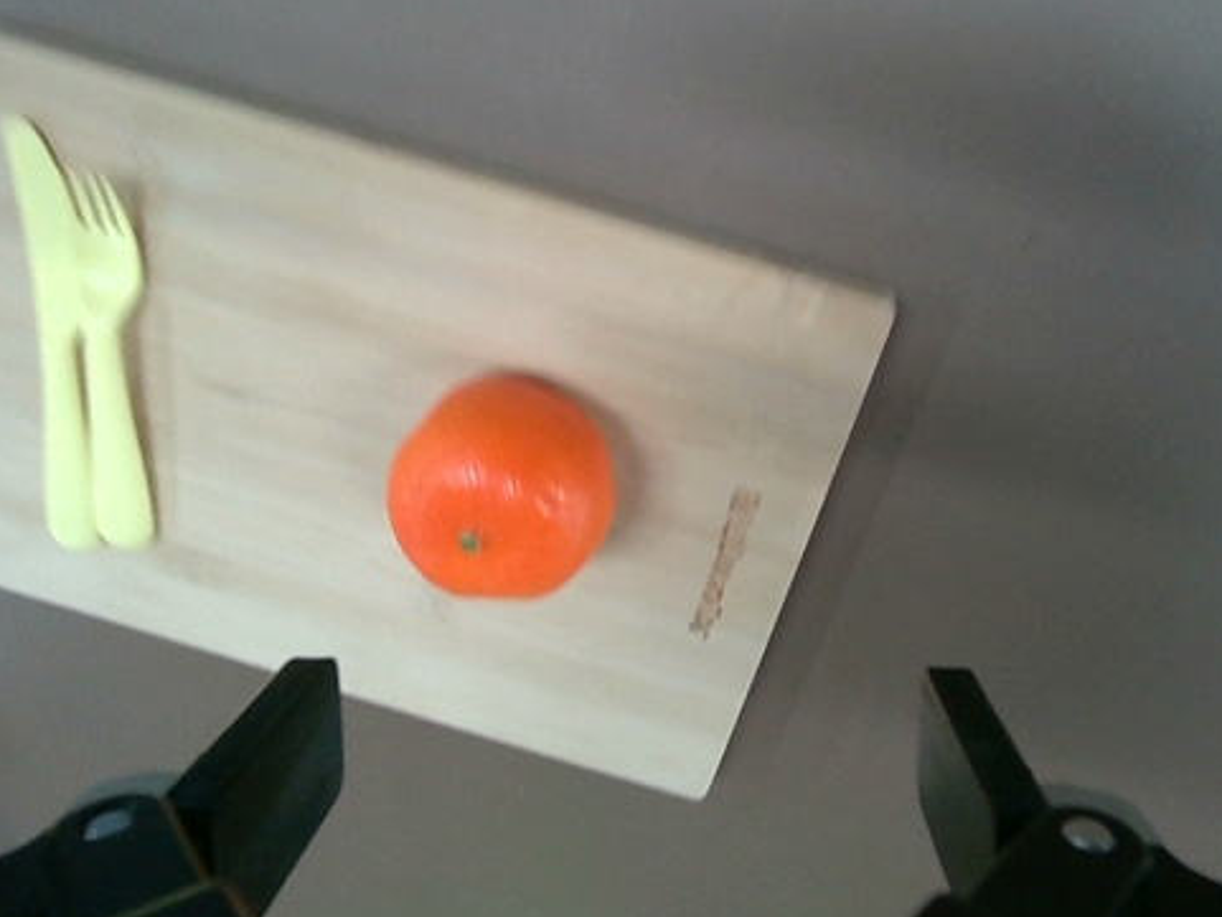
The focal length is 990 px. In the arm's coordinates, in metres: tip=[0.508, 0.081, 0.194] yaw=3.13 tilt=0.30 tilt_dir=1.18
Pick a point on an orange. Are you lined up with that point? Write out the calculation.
Orange: at (501, 491)
Going straight down, the gripper lands at: (724, 337)
Offset right in the picture ~ -0.066 m
Offset up in the picture ~ -0.035 m
Picture right, in the arm's axes = (cos(yaw), sin(yaw)) = (cos(3.13), sin(3.13)) = (-1.000, 0.012)
Picture up, in the arm's axes = (-sin(yaw), cos(yaw)) = (-0.012, -1.000)
Move = offset right * picture right + offset up * picture up = -0.066 * (-1.000, 0.012) + (-0.035) * (-0.012, -1.000) = (0.066, 0.034) m
Target = tip + move = (0.508, 0.081) + (0.066, 0.034) = (0.574, 0.115) m
Distance to move = sqrt(0.066**2 + 0.034**2) = 0.074 m
Lined up (within 0.02 m)? 0.074 >= 0.02, so no
